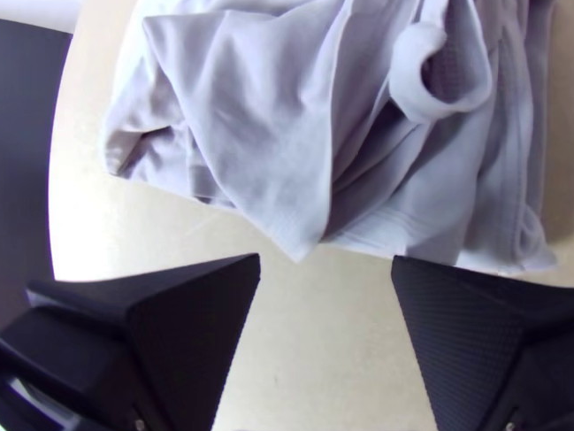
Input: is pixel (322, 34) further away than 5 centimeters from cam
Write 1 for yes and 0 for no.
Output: 1
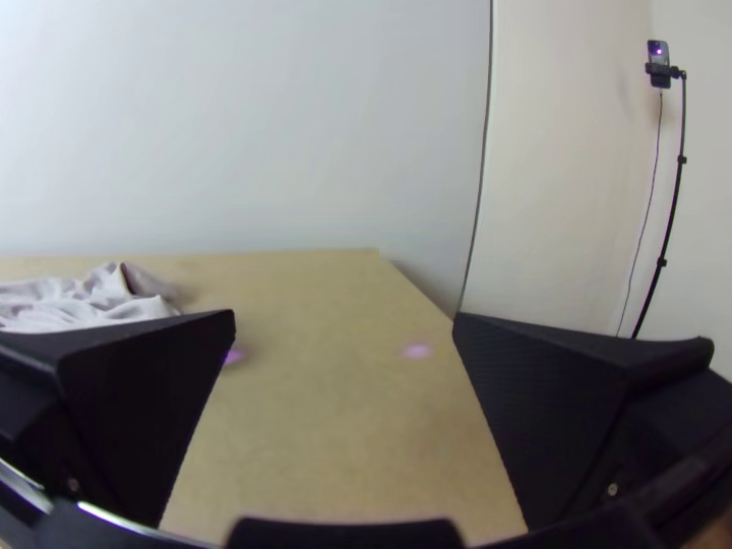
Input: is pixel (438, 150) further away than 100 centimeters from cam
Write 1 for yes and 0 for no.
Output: 0
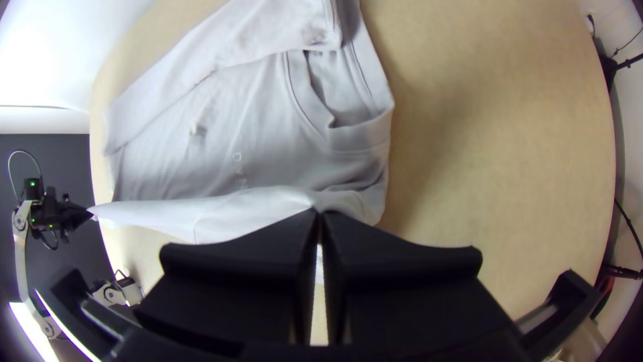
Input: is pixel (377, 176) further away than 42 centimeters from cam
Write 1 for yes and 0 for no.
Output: 0
